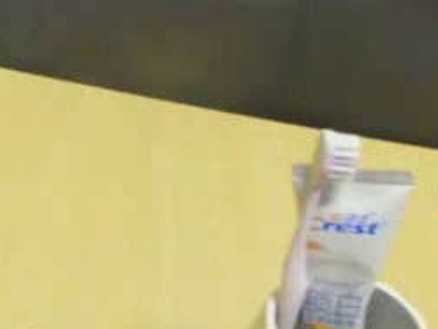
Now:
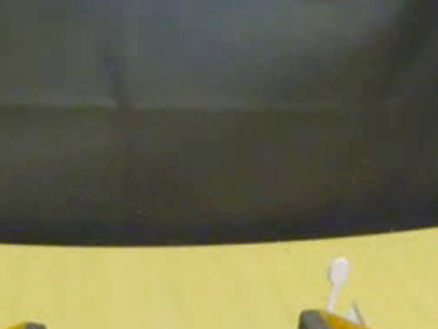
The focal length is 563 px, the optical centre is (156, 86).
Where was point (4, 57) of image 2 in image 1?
out of view
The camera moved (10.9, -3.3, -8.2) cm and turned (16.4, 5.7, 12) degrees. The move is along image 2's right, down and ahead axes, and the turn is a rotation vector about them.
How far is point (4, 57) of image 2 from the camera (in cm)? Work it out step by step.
Same point in image 1: out of view, so can't triangulate
Depth ≈ 68.4 cm
